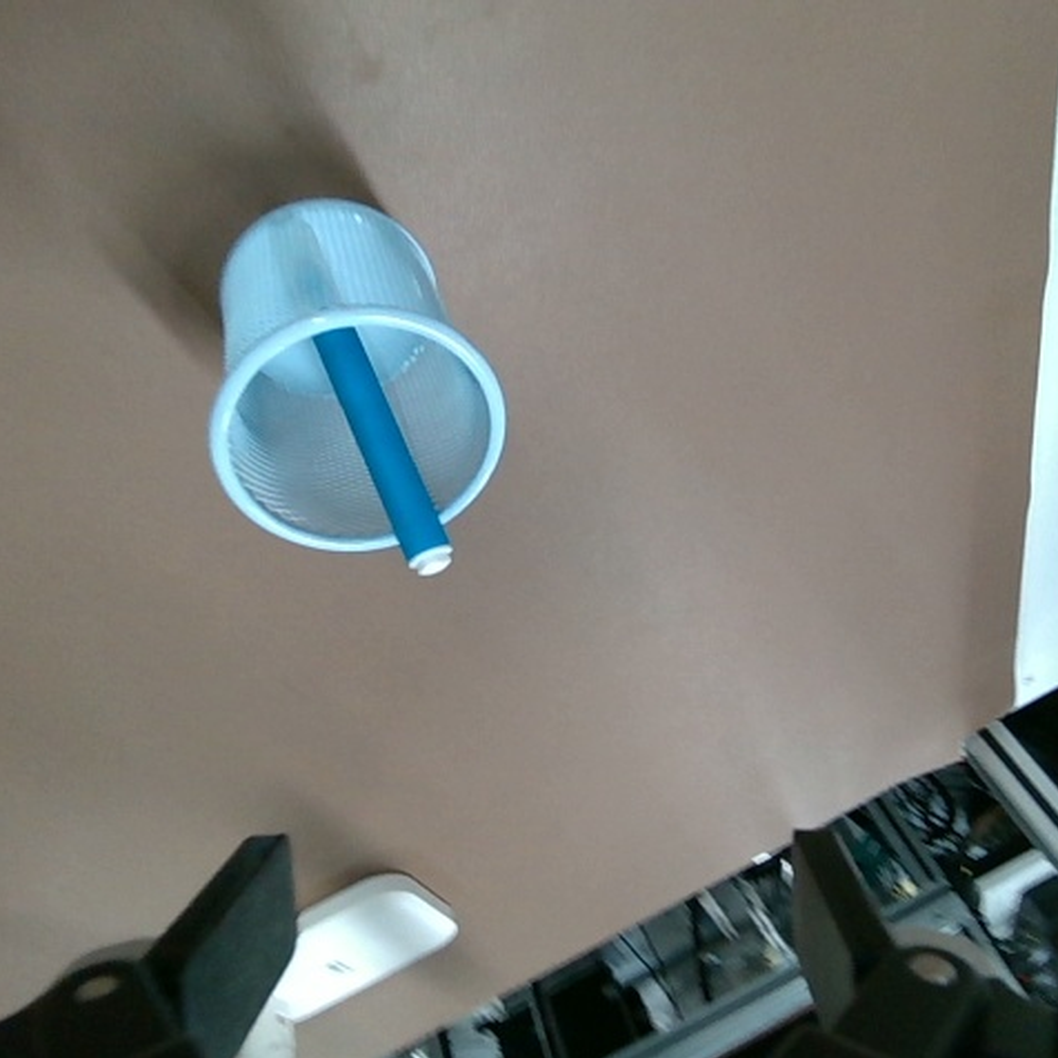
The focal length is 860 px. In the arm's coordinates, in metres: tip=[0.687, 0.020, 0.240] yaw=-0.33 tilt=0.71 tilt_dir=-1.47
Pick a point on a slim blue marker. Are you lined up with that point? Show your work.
Slim blue marker: pixel (378, 447)
Going straight down, the gripper lands at: (379, 378)
Error right in the image ≈ -0.006 m
Error up in the image ≈ -0.014 m
Image right, in the arm's axes = (cos(yaw), sin(yaw)) = (cos(-0.33), sin(-0.33)) = (0.946, -0.324)
Image up, in the arm's axes = (-sin(yaw), cos(yaw)) = (0.324, 0.946)
Move = error right · image right + error up · image up = -0.006 · (0.946, -0.324) + (-0.014) · (0.324, 0.946) = (-0.010, -0.011) m
Target = tip + move = (0.687, 0.020) + (-0.010, -0.011) = (0.677, 0.009) m
Distance to move = √((-0.010)² + (-0.011)²) = 0.015 m
Lined up (within 0.02 m)? 0.015 < 0.02, so yes
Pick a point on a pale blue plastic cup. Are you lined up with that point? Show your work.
Pale blue plastic cup: pixel (265, 312)
Going straight down, the gripper lands at: (379, 378)
Error right in the image ≈ -0.029 m
Error up in the image ≈ 0.031 m
Image right, in the arm's axes = (cos(yaw), sin(yaw)) = (cos(-0.33), sin(-0.33)) = (0.946, -0.324)
Image up, in the arm's axes = (-sin(yaw), cos(yaw)) = (0.324, 0.946)
Move = error right · image right + error up · image up = -0.029 · (0.946, -0.324) + 0.031 · (0.324, 0.946) = (-0.017, 0.039) m
Target = tip + move = (0.687, 0.020) + (-0.017, 0.039) = (0.670, 0.059) m
Distance to move = √((-0.017)² + 0.039²) = 0.043 m
Lined up (within 0.02 m)? 0.043 ≥ 0.02, so no
